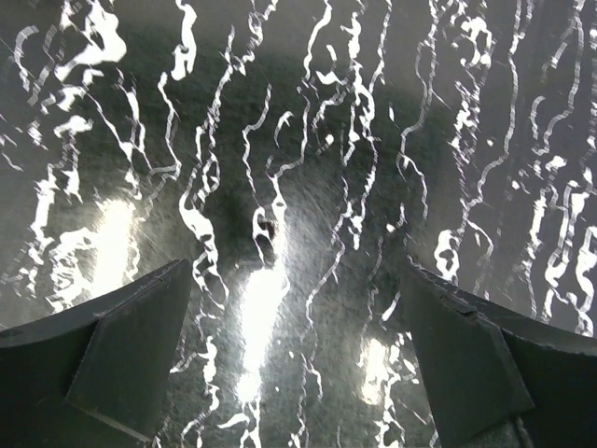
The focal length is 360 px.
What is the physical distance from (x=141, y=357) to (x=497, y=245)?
0.330 m

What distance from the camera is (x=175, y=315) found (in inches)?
5.20

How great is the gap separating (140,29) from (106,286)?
0.593 feet

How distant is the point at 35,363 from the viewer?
6.3 cm

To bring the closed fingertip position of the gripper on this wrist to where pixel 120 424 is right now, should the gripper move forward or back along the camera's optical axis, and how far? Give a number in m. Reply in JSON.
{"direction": "back", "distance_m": 0.056}

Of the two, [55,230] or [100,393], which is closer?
[100,393]

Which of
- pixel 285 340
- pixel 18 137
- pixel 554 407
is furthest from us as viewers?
pixel 285 340

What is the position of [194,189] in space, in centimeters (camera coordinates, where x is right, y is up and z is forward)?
(-7.7, 2.8, 26.6)

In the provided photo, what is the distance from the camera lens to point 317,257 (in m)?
0.294

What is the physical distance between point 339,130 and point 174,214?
0.468 feet

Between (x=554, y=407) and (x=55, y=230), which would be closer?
(x=554, y=407)

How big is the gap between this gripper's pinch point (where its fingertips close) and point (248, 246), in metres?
0.135

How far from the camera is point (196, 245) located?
269 millimetres

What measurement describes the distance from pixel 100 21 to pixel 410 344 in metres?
0.346

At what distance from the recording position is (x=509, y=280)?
1.130ft

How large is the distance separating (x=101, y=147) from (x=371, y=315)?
0.244m

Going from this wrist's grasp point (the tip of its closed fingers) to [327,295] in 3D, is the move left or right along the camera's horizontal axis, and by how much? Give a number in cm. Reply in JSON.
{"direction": "right", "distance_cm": 2.5}

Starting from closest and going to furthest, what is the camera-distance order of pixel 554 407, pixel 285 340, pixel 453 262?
pixel 554 407
pixel 285 340
pixel 453 262

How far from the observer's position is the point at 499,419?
0.078 metres

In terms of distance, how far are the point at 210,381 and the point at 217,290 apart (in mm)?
71

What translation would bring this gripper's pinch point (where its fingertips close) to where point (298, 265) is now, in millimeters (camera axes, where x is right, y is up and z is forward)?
(0, -11, 141)

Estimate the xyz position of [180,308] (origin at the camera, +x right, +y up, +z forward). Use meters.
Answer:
(-0.046, -0.031, 0.139)

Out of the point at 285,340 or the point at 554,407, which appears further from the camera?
the point at 285,340

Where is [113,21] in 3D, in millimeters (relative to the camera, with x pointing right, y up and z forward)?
(-127, 140, 245)

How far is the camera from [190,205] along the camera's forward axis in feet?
0.872

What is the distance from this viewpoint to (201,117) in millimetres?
264

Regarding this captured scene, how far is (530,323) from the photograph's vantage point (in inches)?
3.43
